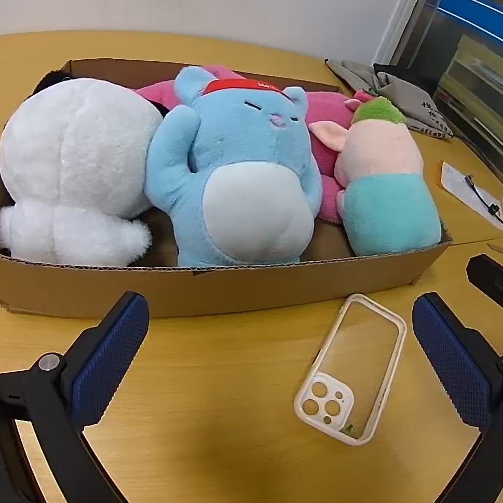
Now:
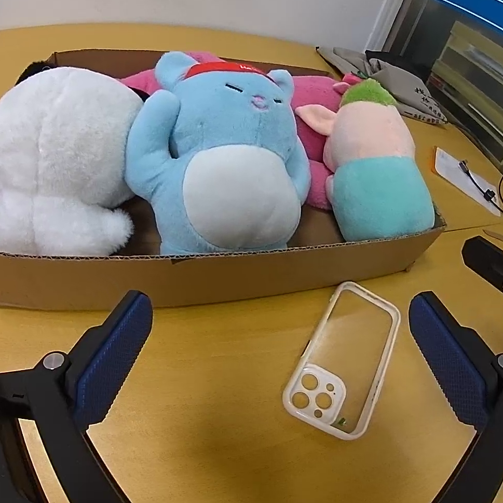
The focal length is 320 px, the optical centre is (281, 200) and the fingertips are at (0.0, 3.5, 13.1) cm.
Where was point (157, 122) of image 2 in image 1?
[177, 136]
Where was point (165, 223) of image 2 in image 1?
[183, 235]
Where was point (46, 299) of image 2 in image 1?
[63, 306]
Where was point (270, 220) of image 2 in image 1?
[284, 234]
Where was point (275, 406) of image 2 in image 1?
[286, 413]
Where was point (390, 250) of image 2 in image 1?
[398, 264]
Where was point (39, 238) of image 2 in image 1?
[58, 247]
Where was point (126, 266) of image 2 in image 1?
[147, 276]
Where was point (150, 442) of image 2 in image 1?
[160, 445]
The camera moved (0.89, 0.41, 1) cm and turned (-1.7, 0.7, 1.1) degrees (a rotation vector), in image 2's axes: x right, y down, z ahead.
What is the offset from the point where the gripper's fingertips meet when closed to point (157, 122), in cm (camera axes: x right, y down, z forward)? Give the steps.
In image 1: (177, 136)
Lens distortion: too large to triangulate
Depth by eye ≈ 22.7 cm
Right of the camera ≈ -9.5 cm
Down from the camera ≈ -6.0 cm
Offset = (right, down, depth) − fingertips = (-9.5, -6.0, 22.7) − (0.0, 3.5, 13.1) = (-9.5, -9.5, 9.6) cm
Would closing now pinch that exact spot? no
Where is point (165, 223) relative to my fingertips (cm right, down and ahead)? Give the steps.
In image 1: (183, 235)
Lens distortion: too large to triangulate
Depth by eye ≈ 22.7 cm
Right of the camera ≈ -8.6 cm
Down from the camera ≈ 1.7 cm
Offset = (right, down, depth) − fingertips = (-8.6, 1.7, 22.7) − (0.0, 3.5, 13.1) = (-8.6, -1.8, 9.6) cm
Would closing now pinch that exact spot? no
